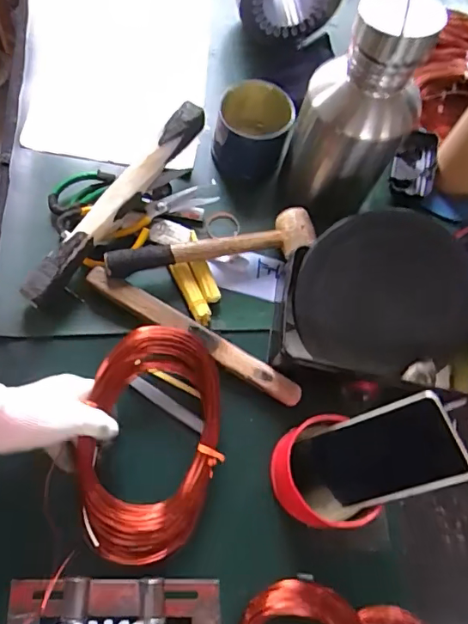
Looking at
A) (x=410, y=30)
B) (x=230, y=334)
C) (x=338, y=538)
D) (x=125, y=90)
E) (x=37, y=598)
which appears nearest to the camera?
(x=37, y=598)

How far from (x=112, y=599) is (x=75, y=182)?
0.498 m

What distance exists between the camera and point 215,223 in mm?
668

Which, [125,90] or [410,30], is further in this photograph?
[125,90]

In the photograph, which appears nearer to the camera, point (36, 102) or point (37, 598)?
point (37, 598)

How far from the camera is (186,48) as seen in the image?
4.327 ft

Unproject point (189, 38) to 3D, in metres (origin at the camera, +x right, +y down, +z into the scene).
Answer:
(-0.125, -0.718, 1.284)

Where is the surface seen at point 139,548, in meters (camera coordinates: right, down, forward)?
(-0.095, 0.233, 0.464)

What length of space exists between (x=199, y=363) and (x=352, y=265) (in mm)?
207

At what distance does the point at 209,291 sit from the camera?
603 millimetres

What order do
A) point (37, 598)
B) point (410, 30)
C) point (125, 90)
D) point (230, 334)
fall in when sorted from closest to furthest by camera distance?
1. point (37, 598)
2. point (410, 30)
3. point (230, 334)
4. point (125, 90)

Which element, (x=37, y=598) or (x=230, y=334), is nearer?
(x=37, y=598)

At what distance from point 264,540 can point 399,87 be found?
19.58 inches

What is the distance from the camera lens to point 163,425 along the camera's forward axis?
0.550 m

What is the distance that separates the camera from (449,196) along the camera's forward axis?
753 millimetres

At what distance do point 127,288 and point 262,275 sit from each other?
0.582 ft

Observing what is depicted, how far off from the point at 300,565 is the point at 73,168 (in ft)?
1.855

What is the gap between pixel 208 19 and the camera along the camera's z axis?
1168 millimetres

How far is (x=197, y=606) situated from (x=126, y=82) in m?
1.463

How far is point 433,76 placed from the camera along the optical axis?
78.9 centimetres

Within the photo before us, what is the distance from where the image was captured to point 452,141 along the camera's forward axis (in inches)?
27.63

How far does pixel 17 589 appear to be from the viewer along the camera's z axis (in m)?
0.429

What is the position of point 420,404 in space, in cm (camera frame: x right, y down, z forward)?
(17.0, 8.7, 48.2)
